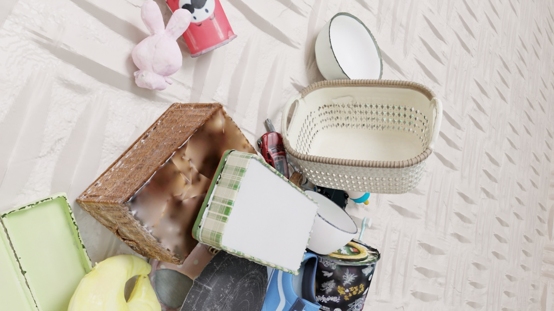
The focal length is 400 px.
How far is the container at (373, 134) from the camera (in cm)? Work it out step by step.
Endpoints: (281, 134), (439, 134)
Real size ≈ 26.8 cm
Size in the image = 439 - 281 = 158 px
Distance = focal length × real size / size in the image = 400 × 26.8 / 158 = 67.8 cm
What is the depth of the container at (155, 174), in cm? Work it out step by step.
Endpoints: (236, 124), (121, 240)
Real size ≈ 20.8 cm
Size in the image = √((236 - 121)² + (240 - 124)²) = 163 px
Distance = focal length × real size / size in the image = 400 × 20.8 / 163 = 51.0 cm
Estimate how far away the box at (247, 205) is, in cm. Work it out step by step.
Endpoints: (207, 191), (311, 229)
Real size ≈ 14.4 cm
Size in the image = √((311 - 207)² + (229 - 191)²) = 111 px
Distance = focal length × real size / size in the image = 400 × 14.4 / 111 = 51.9 cm
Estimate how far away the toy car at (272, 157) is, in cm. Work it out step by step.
Endpoints: (275, 131), (286, 177)
Real size ≈ 8.0 cm
Size in the image = √((286 - 275)² + (177 - 131)²) = 47 px
Distance = focal length × real size / size in the image = 400 × 8.0 / 47 = 68.1 cm
